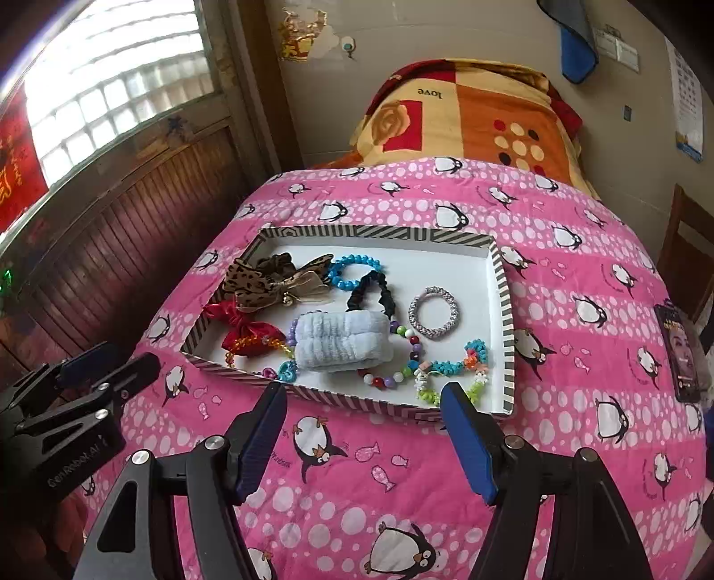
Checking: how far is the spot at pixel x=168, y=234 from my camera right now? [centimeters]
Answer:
About 46.6 centimetres
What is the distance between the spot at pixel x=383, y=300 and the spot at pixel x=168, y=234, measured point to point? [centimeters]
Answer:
About 49.4 centimetres
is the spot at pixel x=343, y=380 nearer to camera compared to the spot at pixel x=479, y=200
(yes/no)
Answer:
Yes
